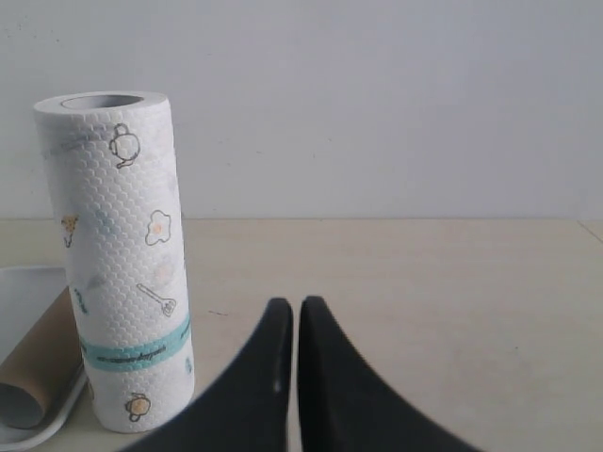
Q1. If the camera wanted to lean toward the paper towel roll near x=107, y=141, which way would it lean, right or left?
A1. left

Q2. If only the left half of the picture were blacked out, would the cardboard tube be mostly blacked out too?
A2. yes

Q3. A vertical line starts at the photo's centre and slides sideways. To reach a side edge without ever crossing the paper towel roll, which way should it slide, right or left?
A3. right

